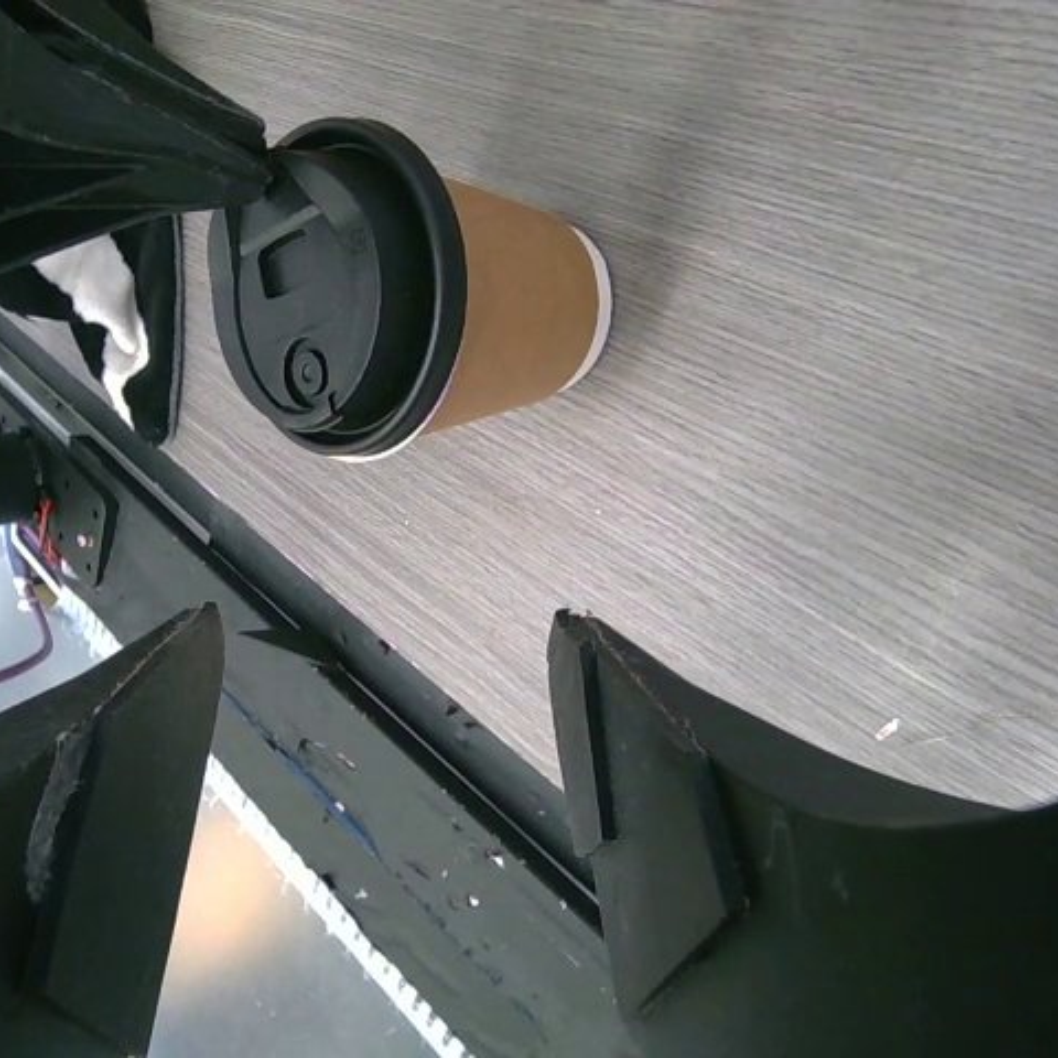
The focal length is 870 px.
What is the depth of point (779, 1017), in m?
0.069
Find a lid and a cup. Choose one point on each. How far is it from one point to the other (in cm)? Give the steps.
Lid: pixel (342, 270), depth ≈ 21.1 cm
Cup: pixel (395, 303), depth ≈ 20.7 cm
Gap in the image plane ≈ 1.6 cm
Depth gap = 21.1 − 20.7 = 0.4 cm
Distance = √(gap in the image plane² + depth gap²) = √(1.6² + 0.4²) = 1.6 cm
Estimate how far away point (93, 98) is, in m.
0.164
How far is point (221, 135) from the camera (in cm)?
19.9
